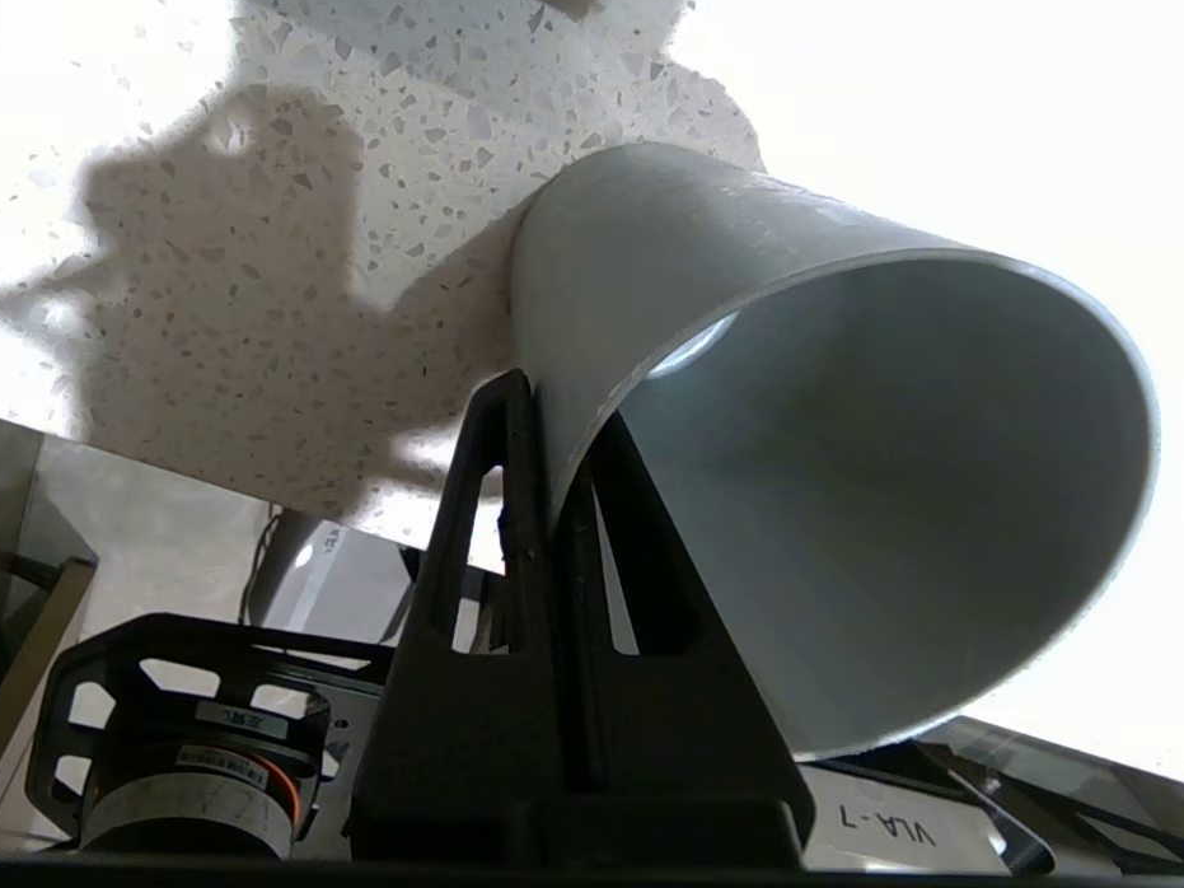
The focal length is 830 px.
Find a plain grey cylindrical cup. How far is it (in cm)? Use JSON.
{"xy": [879, 393], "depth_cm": 16.9}
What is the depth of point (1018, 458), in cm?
13.6
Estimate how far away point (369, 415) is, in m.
0.217
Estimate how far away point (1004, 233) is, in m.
0.204
